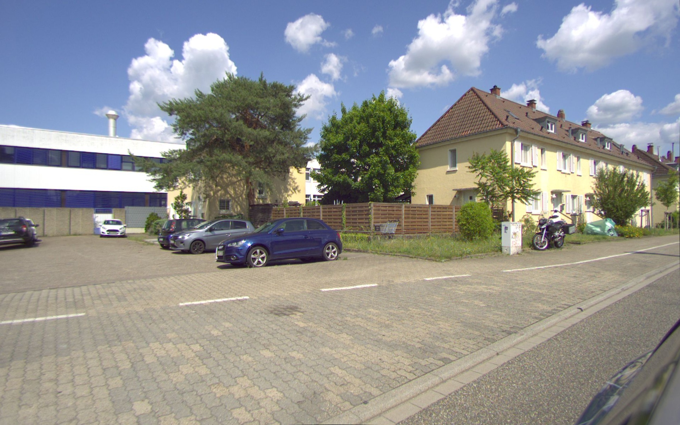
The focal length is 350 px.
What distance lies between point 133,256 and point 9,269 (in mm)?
3548

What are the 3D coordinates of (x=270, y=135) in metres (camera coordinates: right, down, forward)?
(-3.97, -4.27, 21.46)

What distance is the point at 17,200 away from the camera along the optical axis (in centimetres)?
3406

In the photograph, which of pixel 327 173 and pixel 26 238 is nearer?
pixel 26 238

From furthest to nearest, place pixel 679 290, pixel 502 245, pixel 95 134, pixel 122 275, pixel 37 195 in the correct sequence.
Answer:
pixel 95 134, pixel 37 195, pixel 502 245, pixel 122 275, pixel 679 290

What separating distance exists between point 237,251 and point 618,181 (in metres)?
25.6

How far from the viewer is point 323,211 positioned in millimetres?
17895

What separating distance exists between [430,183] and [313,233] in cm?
1694

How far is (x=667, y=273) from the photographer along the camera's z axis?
27.7 ft

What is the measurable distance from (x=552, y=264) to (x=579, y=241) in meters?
9.04

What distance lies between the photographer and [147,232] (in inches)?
1301

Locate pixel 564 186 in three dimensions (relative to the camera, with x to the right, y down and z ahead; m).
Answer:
(16.08, -1.47, 24.75)

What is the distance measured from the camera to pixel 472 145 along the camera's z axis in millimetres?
22725

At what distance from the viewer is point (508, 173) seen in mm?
20801

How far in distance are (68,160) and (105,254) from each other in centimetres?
3382

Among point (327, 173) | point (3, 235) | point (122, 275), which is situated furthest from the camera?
point (327, 173)

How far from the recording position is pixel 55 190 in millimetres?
35590

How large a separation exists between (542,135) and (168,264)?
22968mm

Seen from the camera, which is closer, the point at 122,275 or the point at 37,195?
the point at 122,275

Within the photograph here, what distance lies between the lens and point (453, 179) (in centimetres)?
2399

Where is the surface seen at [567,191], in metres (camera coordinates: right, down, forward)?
(16.43, -1.20, 24.95)

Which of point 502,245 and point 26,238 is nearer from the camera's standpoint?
point 502,245

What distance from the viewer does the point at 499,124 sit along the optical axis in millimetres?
21415
